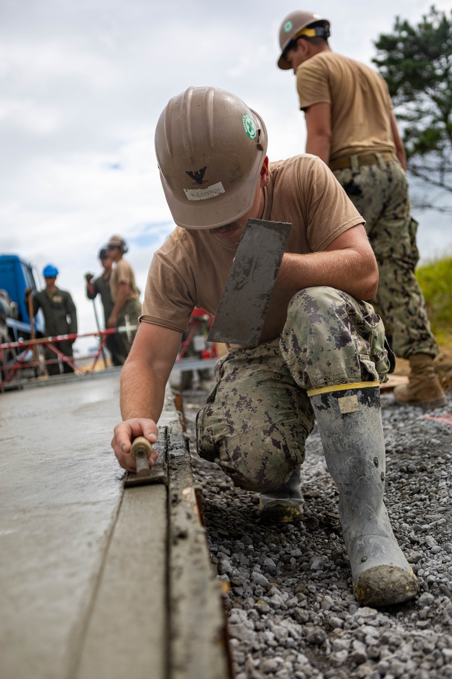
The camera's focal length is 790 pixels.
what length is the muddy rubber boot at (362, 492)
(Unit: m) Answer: 0.37
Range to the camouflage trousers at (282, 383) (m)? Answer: 1.56
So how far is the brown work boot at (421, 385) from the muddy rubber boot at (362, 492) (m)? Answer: 1.19
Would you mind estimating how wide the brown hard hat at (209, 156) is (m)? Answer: 0.26
